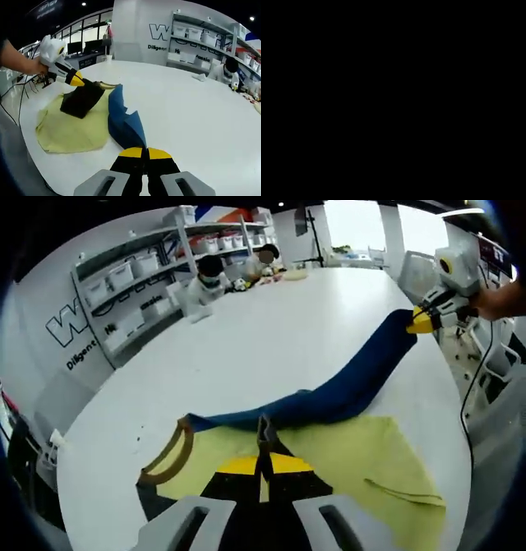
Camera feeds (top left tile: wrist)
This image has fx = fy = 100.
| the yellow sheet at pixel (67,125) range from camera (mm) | 261 |
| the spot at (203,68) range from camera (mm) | 1638 |
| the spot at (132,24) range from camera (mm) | 2095 |
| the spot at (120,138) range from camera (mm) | 217 |
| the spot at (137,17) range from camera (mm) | 2058 |
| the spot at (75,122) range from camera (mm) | 273 |
